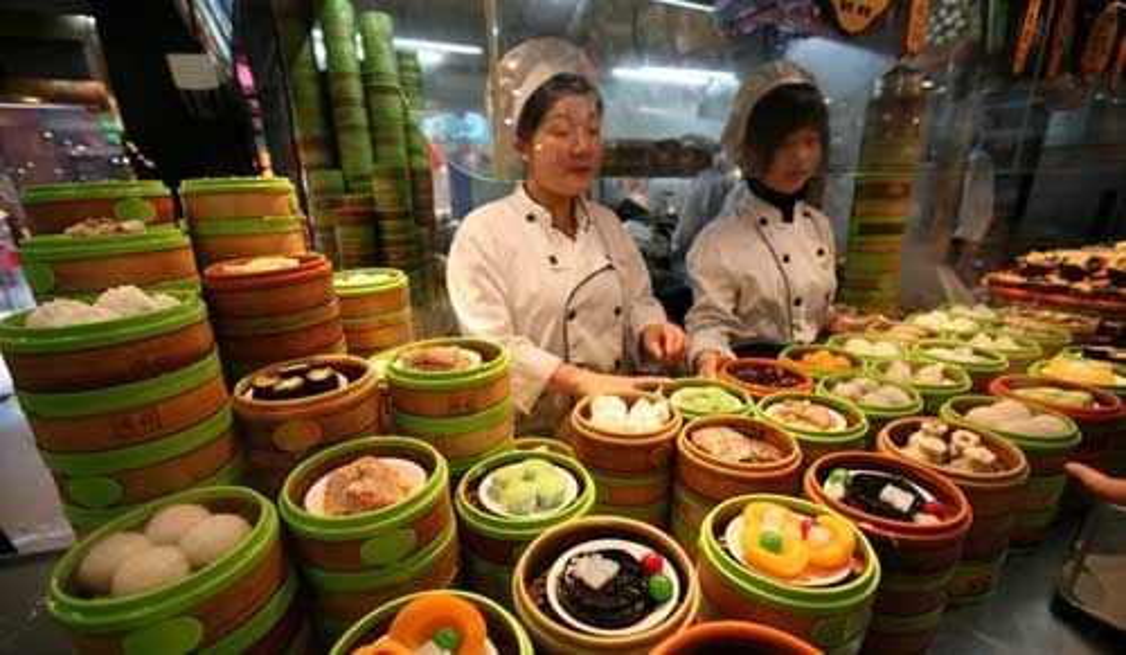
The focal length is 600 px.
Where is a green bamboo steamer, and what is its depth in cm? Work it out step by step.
Location: (120, 408)
Edge pixels: (32, 428), (224, 392)
Size in pixels = sqrt((224 - 32)^2 + (428 - 392)^2) = 195 px
True size: about 19.2 cm
Depth = focal length * true size / size in pixels = 600 * 19.2 / 195 = 59.1 cm
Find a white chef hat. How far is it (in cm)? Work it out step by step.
Location: (532, 77)
Edge pixels: (489, 111), (573, 43)
Size in pixels = sqrt((573 - 489)^2 + (111 - 43)^2) = 108 px
True size: about 19.4 cm
Depth = focal length * true size / size in pixels = 600 * 19.4 / 108 = 107.8 cm
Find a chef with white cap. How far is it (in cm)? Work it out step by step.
Location: (555, 250)
Edge pixels: (532, 43), (559, 431)
Size in pixels = sqrt((559 - 532)^2 + (431 - 43)^2) = 389 px
True size: about 70.9 cm
Depth = focal length * true size / size in pixels = 600 * 70.9 / 389 = 109.4 cm
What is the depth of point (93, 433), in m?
0.591
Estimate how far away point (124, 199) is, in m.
0.739
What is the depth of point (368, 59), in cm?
161.5
